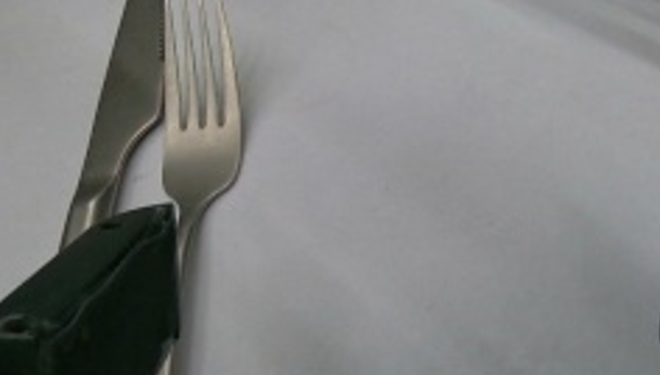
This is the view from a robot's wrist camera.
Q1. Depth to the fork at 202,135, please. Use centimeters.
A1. 18.2

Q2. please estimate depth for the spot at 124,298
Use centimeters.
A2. 7.7

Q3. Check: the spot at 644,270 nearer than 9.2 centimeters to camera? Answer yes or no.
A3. No

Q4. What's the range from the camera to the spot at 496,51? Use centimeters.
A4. 18.4

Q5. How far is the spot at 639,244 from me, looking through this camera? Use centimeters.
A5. 14.1

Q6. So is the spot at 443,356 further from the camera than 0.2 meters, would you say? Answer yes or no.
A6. No

